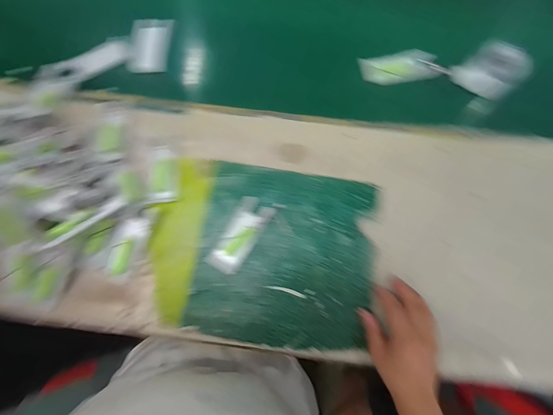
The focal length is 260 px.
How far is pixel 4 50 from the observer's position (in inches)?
23.63

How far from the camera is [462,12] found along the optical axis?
26.16 inches

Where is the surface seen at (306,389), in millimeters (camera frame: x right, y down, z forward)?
(46, 272, 394)

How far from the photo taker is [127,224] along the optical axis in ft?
1.200

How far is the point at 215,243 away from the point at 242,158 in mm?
146

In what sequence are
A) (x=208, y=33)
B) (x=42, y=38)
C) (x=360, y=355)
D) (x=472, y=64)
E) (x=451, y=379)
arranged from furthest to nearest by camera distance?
(x=208, y=33) → (x=42, y=38) → (x=472, y=64) → (x=451, y=379) → (x=360, y=355)

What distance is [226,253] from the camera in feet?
1.208

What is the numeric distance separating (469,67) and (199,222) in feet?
1.600

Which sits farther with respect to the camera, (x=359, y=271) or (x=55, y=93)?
(x=55, y=93)

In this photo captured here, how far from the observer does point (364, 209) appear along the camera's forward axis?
383mm

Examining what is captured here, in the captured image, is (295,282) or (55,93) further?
(55,93)

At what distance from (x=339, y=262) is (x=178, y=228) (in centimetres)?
23.4

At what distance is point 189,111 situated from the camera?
41.4 centimetres

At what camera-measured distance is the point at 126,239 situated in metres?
0.359

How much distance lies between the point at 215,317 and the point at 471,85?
532 mm

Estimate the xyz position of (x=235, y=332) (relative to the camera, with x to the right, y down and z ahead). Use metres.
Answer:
(-0.054, 0.166, 0.350)

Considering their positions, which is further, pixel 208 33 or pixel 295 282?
pixel 208 33

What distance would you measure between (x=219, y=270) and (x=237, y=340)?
94 millimetres

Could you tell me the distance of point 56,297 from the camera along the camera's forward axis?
35.9cm

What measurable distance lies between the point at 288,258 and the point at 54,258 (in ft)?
0.996

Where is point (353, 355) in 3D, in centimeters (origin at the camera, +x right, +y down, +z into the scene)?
(10.0, 19.1, 33.9)

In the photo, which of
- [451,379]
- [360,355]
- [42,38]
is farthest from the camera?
[42,38]

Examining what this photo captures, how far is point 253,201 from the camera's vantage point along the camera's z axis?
0.383 metres
